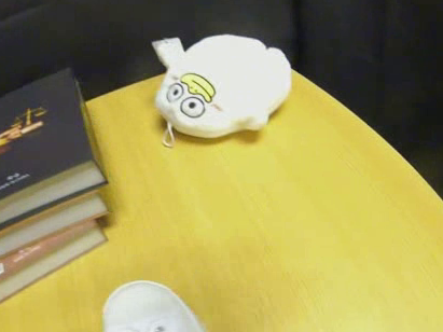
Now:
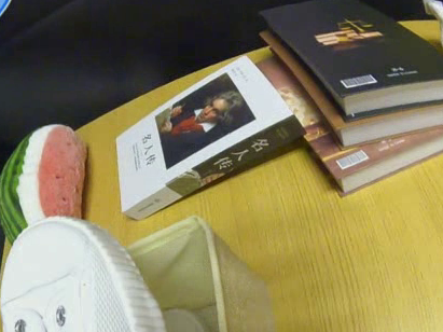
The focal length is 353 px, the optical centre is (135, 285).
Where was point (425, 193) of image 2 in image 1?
[65, 295]
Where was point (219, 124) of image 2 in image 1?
out of view
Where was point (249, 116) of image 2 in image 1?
out of view
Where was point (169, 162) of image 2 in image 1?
out of view
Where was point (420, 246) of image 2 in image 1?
out of view
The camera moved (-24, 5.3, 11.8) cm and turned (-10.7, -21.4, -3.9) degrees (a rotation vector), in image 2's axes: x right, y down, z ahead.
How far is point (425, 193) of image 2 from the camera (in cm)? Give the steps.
In image 1: (65, 295)
Lens distortion: too large to triangulate
Estimated depth ≈ 27.3 cm
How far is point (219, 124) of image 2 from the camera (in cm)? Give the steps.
In image 1: out of view, so can't triangulate
Estimated depth ≈ 39.1 cm
